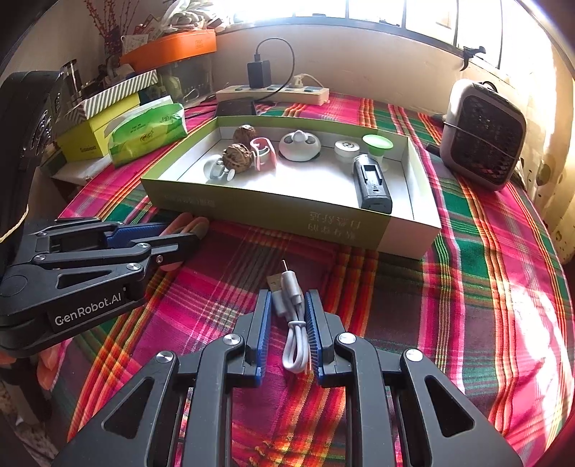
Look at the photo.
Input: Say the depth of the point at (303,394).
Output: 93 mm.
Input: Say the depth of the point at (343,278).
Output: 137 mm.
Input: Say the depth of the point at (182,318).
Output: 122 mm.
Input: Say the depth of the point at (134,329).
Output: 114 mm.
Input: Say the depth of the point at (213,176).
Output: 198 mm.
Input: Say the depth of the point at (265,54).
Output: 435 mm.
